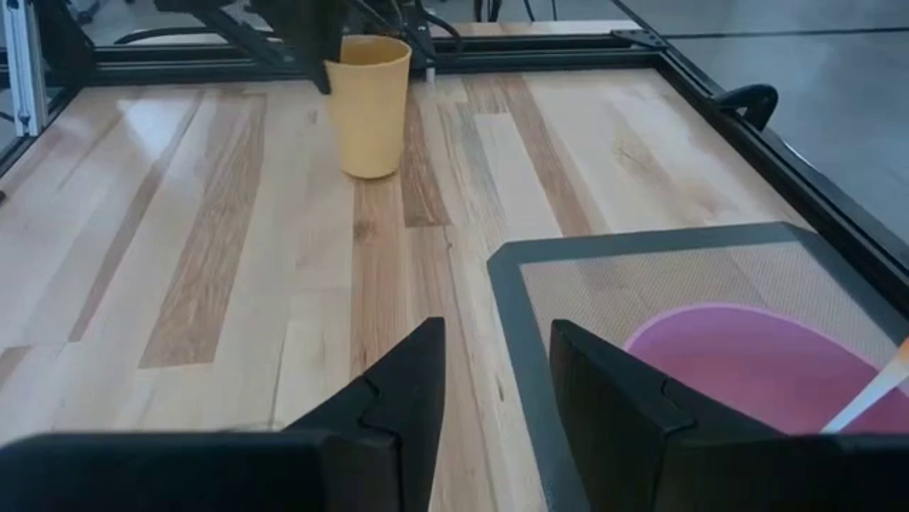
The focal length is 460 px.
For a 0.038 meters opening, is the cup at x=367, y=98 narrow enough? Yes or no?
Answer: no
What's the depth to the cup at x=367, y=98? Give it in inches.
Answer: About 15.0 inches from the camera.
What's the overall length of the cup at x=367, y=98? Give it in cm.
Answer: Around 12.3 centimeters long.
